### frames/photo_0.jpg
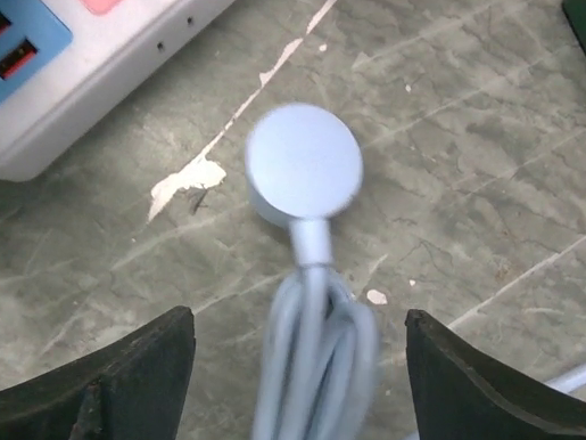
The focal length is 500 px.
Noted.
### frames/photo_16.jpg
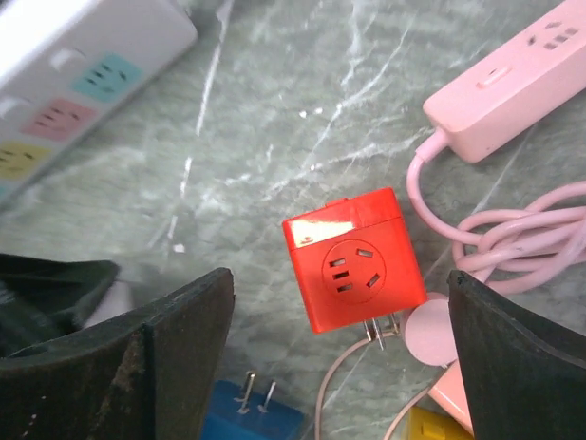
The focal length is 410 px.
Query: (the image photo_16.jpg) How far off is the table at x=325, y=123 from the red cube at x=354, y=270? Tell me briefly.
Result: Somewhere around 11.1 cm.
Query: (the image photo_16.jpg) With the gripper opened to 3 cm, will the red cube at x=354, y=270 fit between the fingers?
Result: no
